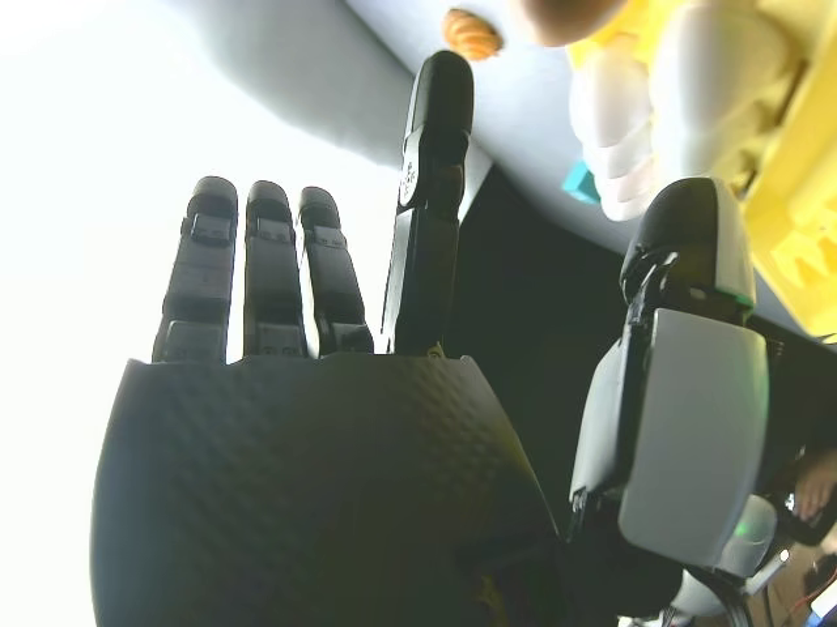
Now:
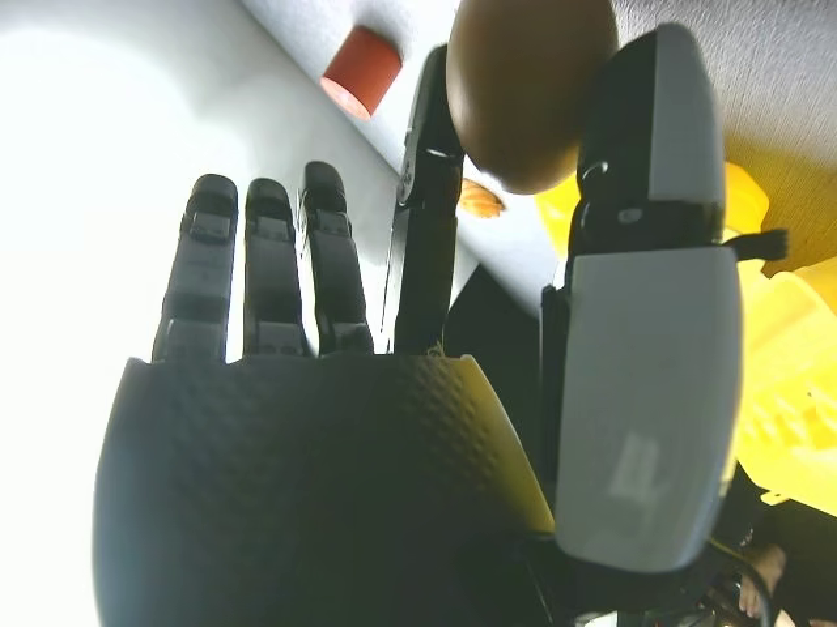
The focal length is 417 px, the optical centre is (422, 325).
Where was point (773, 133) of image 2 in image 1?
out of view
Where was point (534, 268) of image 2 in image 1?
[551, 144]
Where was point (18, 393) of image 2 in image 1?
[17, 302]
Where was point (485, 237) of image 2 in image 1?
[488, 109]
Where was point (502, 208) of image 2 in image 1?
[499, 42]
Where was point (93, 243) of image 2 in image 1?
[60, 131]
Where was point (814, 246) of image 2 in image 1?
out of view
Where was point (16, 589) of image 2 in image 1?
[59, 504]
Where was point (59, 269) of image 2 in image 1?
[30, 162]
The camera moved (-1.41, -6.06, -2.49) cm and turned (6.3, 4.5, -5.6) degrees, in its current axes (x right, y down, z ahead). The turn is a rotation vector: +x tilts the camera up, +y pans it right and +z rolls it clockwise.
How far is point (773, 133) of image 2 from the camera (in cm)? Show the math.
Match in image 1: out of view, so can't triangulate
Depth by eye ≈ 10.9 cm
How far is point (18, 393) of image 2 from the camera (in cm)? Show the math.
Match in image 1: (17, 302)
Lens distortion: too large to triangulate
Depth by eye ≈ 26.6 cm
